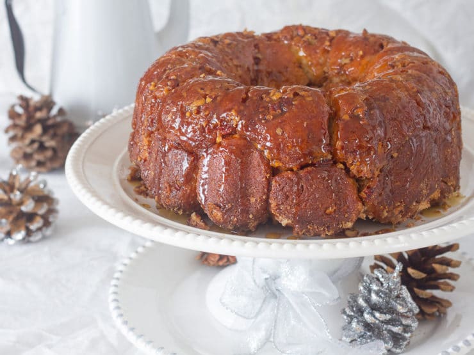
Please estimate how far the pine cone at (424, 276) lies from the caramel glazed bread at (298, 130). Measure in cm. 20.7
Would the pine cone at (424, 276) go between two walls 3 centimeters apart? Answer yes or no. no
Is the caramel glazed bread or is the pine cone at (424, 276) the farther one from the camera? pine cone
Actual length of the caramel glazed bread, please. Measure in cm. 23.3
